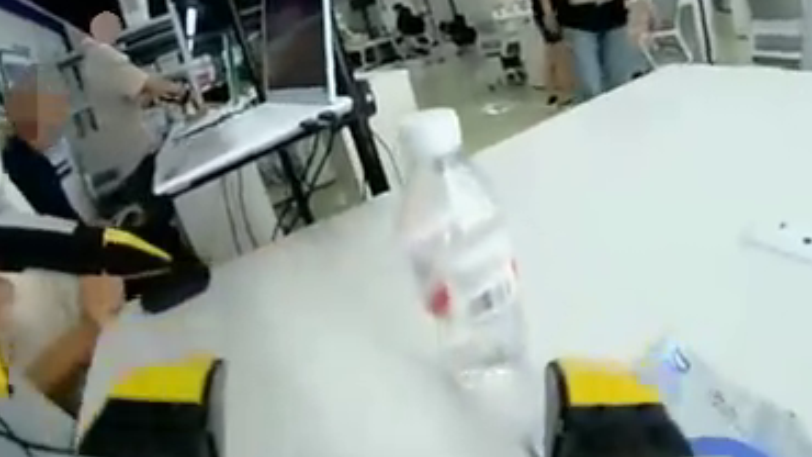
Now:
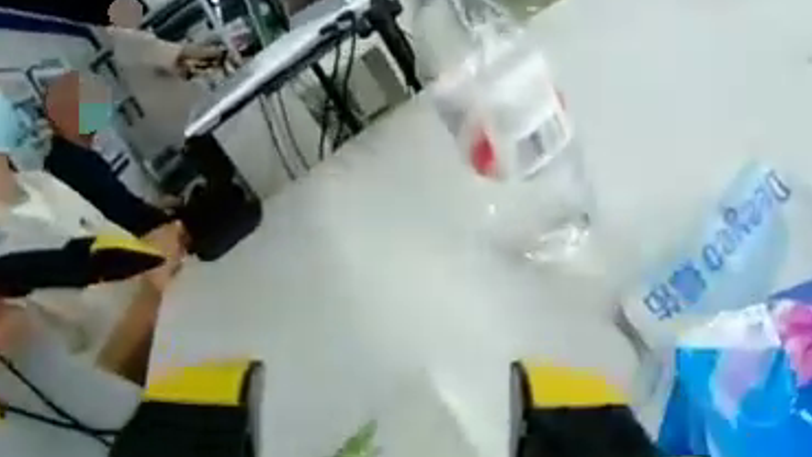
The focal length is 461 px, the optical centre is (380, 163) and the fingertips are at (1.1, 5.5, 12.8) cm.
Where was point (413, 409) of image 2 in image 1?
out of view
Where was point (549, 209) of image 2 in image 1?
[486, 351]
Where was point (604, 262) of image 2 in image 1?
[525, 402]
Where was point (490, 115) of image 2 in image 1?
[453, 275]
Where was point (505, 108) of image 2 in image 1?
[468, 273]
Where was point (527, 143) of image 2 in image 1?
[479, 300]
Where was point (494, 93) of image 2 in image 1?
[461, 261]
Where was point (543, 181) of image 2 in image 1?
[486, 328]
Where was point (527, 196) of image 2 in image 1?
[470, 338]
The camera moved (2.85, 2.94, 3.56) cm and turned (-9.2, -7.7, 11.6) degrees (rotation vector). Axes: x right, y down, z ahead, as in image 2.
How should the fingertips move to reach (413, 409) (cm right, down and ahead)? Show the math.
Match in image 1: out of view, so can't triangulate
Estimated depth ≈ 13.1 cm
Right of the camera ≈ 1.0 cm
Down from the camera ≈ 7.8 cm
From the fingertips = (right, down, depth) - fingertips = (1.0, 7.8, 13.1) - (1.1, 5.5, 12.8) = (-0.1, 2.3, 0.3) cm
Is that point where the fingertips would close? no
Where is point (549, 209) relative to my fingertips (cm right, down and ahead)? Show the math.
Match in image 1: (486, 351)
Lens distortion: too large to triangulate
Estimated depth ≈ 21.7 cm
Right of the camera ≈ 8.4 cm
Down from the camera ≈ 2.3 cm
From the fingertips = (right, down, depth) - fingertips = (8.4, 2.3, 21.7) - (1.1, 5.5, 12.8) = (7.3, -3.2, 8.9) cm
Is that point where the fingertips would close? no
